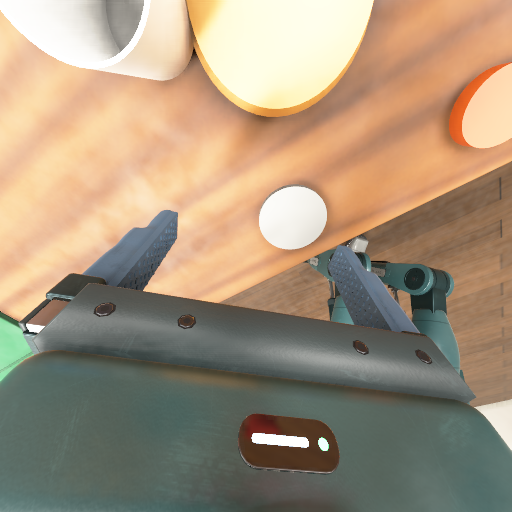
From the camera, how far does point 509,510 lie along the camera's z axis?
0.128 feet

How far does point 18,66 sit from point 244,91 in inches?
6.95

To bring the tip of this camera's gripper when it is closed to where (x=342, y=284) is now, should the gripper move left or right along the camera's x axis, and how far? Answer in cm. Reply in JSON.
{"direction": "right", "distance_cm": 5.3}

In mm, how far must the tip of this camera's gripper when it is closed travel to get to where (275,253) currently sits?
107

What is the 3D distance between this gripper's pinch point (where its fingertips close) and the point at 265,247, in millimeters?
100

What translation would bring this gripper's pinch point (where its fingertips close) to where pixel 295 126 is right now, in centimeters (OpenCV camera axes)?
(3.2, -10.1, 3.4)

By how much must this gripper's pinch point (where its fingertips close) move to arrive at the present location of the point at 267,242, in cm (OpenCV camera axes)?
(1.2, -0.5, 9.6)

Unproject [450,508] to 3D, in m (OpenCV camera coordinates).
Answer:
(0.034, 0.044, 0.037)

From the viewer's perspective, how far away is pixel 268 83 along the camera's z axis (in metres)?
0.147

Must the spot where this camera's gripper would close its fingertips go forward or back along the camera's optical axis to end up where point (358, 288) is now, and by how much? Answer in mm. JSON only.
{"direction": "back", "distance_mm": 33}

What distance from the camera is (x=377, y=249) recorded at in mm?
1175

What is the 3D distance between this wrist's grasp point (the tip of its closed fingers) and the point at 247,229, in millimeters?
90

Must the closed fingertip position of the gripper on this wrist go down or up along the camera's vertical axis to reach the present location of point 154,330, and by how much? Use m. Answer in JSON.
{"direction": "down", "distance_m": 0.029}

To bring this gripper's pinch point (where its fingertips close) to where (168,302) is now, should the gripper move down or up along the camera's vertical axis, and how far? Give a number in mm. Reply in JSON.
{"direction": "down", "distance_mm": 24}

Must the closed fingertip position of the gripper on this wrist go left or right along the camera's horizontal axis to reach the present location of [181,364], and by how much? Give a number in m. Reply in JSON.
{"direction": "left", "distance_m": 0.019}

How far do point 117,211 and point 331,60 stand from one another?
22.9cm

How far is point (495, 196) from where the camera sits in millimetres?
1014

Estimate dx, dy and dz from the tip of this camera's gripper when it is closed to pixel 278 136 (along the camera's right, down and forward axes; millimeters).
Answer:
(18, -95, 38)

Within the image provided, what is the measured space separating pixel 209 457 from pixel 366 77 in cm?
23.6

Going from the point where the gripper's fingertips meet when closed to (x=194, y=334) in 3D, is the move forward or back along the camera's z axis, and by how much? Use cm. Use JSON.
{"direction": "back", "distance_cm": 9.7}
